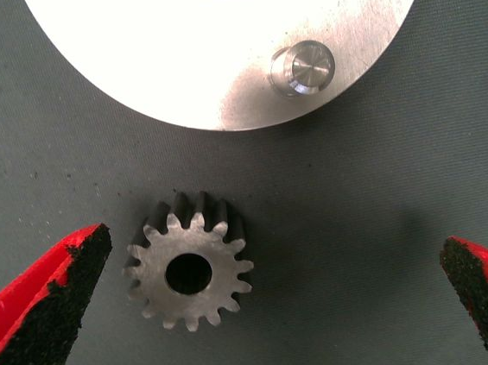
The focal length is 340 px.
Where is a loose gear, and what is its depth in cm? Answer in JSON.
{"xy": [189, 273], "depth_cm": 11.6}
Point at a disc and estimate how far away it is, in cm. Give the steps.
Position in the image: (137, 55)
Edges: (51, 41), (391, 41)
Size in the image = 391 - 51 = 340 px
Actual size ≈ 11.4 cm
Distance from the camera = focal length × actual size / size in the image = 340 × 11.4 / 340 = 11.4 cm
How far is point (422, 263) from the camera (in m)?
0.14
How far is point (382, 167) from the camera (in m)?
0.13
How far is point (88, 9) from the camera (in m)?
0.10
